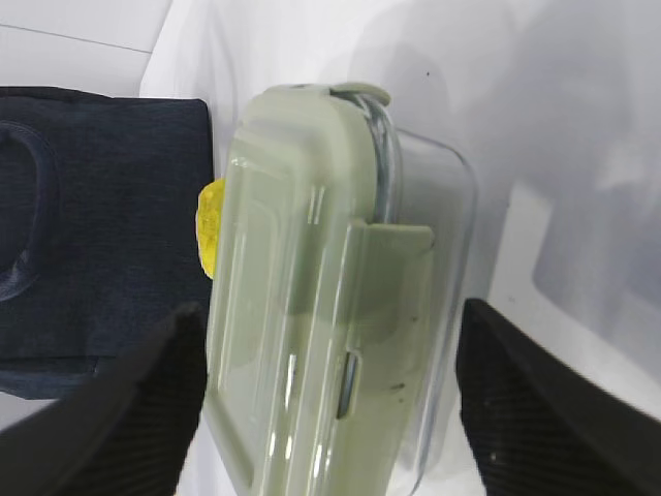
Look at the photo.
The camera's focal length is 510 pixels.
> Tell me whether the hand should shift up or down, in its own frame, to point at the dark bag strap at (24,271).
down
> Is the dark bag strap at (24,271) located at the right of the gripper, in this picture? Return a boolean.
false
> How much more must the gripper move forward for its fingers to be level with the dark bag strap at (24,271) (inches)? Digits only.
6.6
